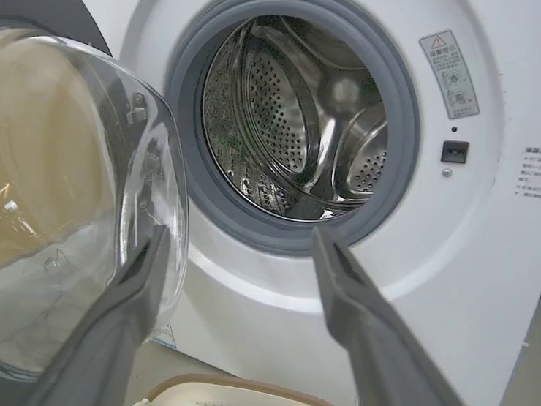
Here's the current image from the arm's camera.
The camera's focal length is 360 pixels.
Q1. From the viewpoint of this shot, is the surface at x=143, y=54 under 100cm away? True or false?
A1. true

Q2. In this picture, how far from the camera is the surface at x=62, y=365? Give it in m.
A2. That's 0.062m.

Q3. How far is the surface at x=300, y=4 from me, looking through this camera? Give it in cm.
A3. Close to 37.2cm.

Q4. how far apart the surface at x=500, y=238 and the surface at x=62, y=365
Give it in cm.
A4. My estimate is 39.9cm.

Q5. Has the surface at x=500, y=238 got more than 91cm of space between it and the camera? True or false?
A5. false

